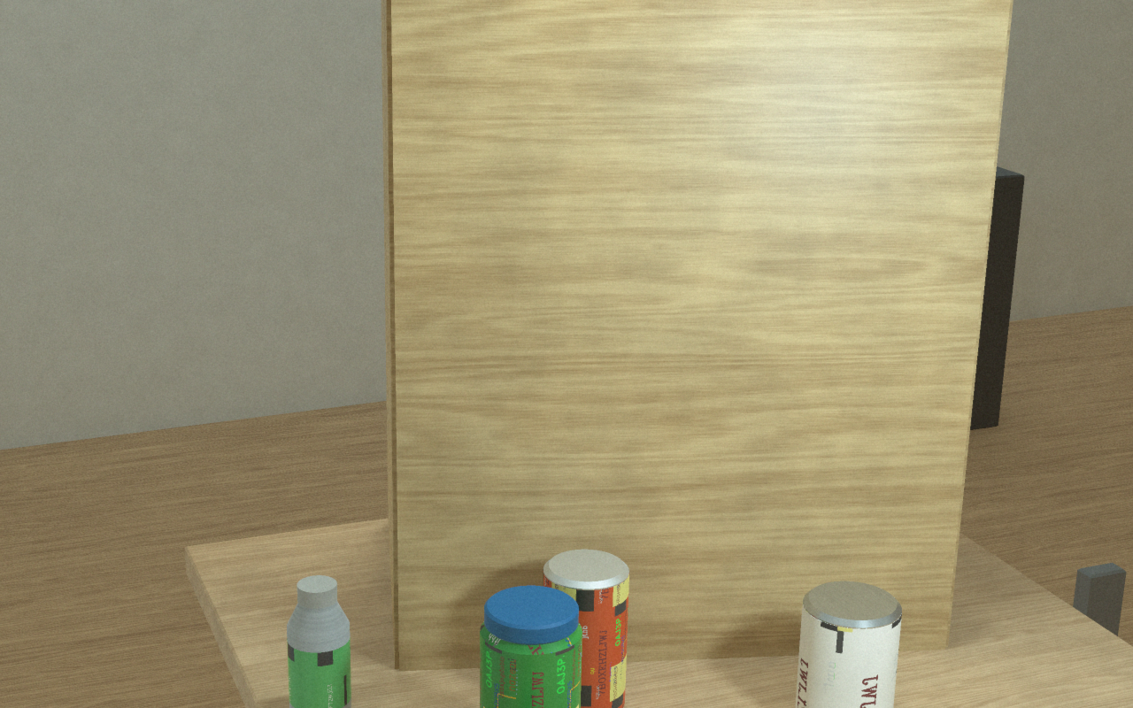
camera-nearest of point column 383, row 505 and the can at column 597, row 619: the can at column 597, row 619
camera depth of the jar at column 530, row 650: 3.9 feet
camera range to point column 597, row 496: 4.4 feet
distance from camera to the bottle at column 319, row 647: 4.1 feet
